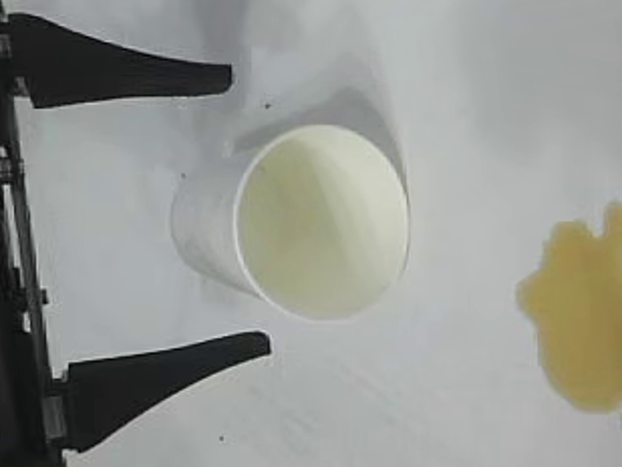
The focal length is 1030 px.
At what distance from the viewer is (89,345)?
58.4 cm

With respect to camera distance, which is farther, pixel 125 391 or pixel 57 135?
pixel 57 135

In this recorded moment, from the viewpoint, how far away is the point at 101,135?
0.563 meters

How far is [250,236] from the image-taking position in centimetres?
31.7

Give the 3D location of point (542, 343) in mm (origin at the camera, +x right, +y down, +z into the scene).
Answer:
(75, 35, 328)

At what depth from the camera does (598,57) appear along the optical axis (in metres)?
0.310

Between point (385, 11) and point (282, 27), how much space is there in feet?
0.208

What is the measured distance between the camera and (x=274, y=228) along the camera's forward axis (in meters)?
0.323

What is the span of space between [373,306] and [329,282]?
1.88 inches

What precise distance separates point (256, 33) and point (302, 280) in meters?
0.150

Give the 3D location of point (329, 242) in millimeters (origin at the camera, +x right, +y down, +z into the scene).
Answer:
(6, 3, 343)

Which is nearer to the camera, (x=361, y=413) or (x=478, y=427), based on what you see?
(x=478, y=427)

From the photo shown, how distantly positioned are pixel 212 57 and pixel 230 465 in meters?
0.186

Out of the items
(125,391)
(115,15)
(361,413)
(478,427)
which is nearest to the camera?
(125,391)

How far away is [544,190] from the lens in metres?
0.326

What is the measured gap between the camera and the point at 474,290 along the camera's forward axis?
351mm

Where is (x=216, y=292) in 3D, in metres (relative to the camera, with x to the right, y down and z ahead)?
(-0.043, 0.027, 0.479)

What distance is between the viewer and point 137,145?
20.94 inches

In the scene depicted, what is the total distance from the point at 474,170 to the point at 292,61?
11.2cm

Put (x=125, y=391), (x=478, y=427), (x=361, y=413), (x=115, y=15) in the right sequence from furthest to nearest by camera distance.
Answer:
(x=115, y=15) → (x=361, y=413) → (x=478, y=427) → (x=125, y=391)

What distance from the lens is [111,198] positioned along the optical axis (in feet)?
1.822

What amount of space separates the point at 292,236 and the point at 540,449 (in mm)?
106
